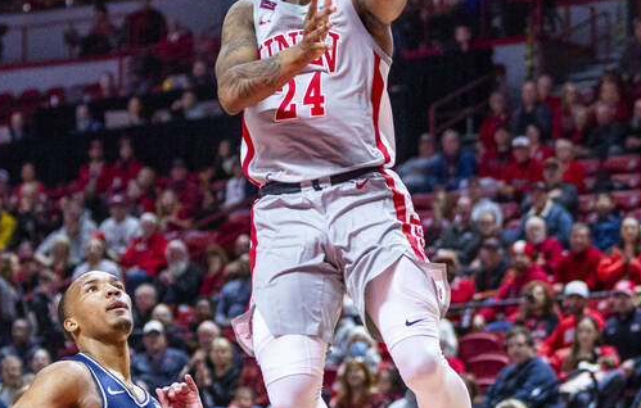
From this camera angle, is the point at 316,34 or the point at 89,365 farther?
the point at 89,365

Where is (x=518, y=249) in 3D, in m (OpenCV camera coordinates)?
(1.71, 0.39, 14.94)

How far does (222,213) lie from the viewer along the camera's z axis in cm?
2000

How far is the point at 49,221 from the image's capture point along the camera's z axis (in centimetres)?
2089

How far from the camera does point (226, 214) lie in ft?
66.2

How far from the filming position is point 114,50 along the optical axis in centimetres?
2772

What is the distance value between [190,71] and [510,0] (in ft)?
16.5

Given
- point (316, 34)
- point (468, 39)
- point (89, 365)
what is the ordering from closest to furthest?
1. point (316, 34)
2. point (89, 365)
3. point (468, 39)

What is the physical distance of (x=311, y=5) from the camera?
4880 millimetres

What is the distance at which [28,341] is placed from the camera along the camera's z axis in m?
16.4

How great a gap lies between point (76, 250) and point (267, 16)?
1413 cm

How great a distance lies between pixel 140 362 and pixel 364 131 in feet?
31.7

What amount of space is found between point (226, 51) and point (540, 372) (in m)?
7.48

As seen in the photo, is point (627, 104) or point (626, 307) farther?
point (627, 104)

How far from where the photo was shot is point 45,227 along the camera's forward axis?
68.3ft

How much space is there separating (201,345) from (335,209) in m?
9.34

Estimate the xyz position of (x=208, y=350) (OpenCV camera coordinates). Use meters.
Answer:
(-0.92, 1.21, 14.32)

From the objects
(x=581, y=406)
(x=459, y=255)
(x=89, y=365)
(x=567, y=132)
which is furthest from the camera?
(x=567, y=132)

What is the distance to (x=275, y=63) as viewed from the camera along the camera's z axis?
4888mm

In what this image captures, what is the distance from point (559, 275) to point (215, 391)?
10.1 ft

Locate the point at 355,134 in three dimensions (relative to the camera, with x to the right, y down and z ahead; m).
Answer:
(0.11, -0.22, 5.37)

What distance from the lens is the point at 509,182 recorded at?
17.7 m
